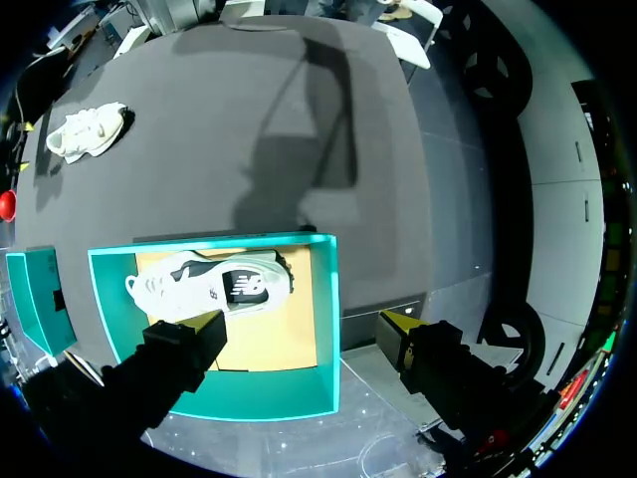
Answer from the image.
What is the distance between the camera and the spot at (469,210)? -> 136.2 centimeters
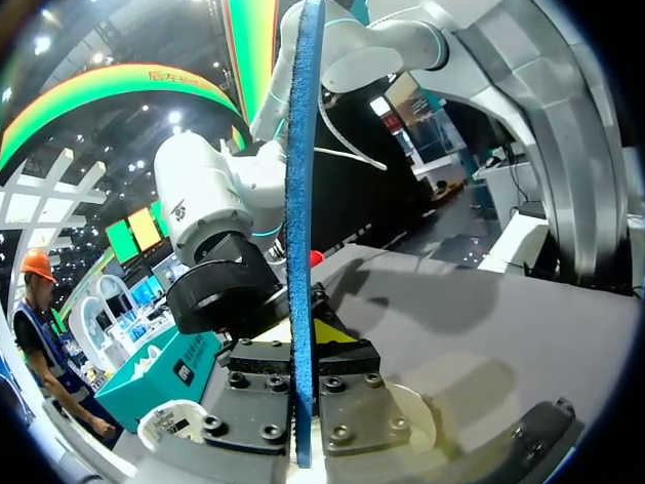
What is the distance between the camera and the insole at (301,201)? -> 6.9 centimeters
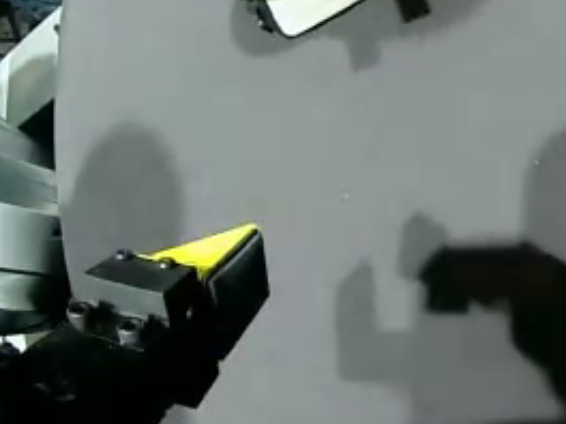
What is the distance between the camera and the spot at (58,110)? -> 38.5 centimeters
